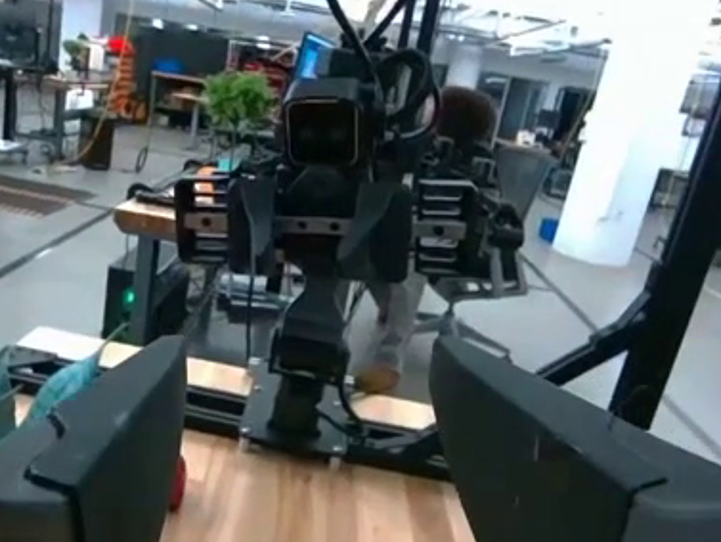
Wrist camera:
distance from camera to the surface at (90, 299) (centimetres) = 321.5
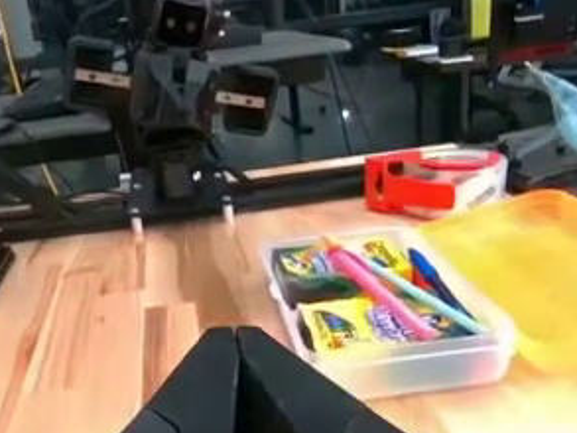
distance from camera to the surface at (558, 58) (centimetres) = 245.9
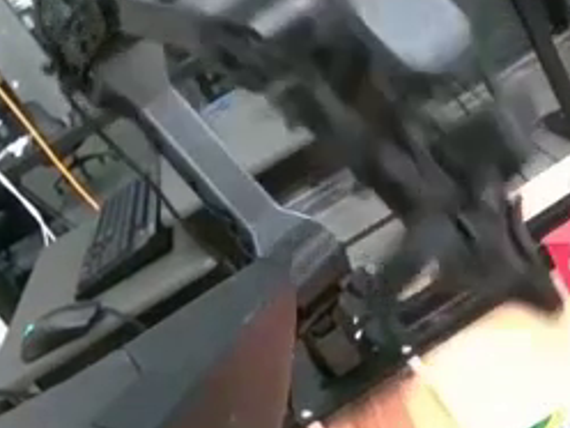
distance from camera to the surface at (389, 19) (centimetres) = 40.6
